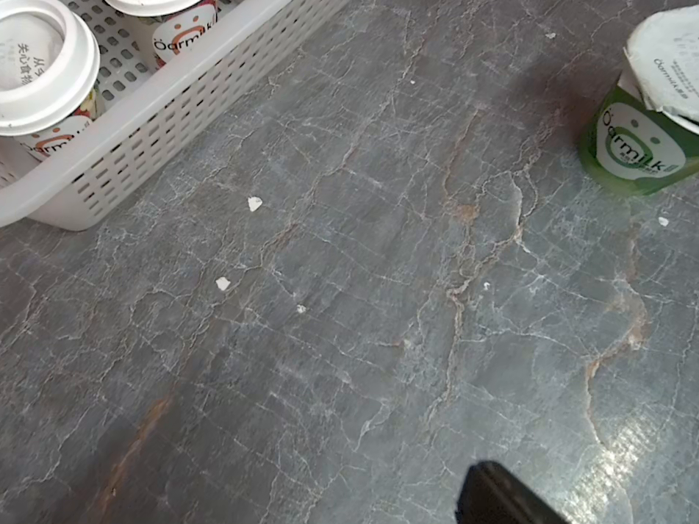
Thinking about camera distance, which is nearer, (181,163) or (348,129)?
(181,163)

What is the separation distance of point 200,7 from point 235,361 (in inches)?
6.84

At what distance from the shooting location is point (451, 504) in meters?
0.247

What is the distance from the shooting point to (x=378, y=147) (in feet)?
0.998

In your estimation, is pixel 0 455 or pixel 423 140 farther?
pixel 423 140

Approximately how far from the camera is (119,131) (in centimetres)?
16.7

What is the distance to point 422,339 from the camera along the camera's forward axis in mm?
270

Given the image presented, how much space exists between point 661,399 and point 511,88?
0.562 feet

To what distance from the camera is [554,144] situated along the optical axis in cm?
32.0

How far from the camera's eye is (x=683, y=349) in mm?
288

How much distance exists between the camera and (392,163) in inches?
11.89

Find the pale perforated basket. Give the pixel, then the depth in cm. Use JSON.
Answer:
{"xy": [104, 184], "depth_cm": 21.9}

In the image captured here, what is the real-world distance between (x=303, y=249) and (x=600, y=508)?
166 millimetres

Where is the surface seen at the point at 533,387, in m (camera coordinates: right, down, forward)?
(0.082, 0.054, 0.271)

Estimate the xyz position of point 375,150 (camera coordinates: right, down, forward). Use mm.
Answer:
(14, -63, 304)

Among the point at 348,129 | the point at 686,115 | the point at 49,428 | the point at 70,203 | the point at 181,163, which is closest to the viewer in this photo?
the point at 70,203

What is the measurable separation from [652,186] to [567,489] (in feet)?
0.490

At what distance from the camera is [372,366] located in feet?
0.859
